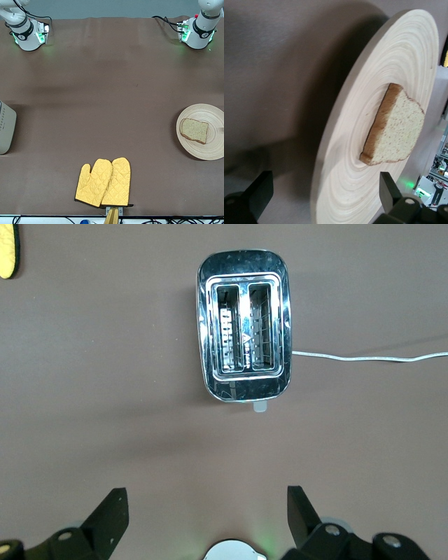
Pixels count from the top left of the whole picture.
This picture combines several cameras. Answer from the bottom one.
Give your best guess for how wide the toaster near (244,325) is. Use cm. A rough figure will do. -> 15
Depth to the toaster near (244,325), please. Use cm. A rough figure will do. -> 45
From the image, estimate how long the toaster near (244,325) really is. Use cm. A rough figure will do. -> 24
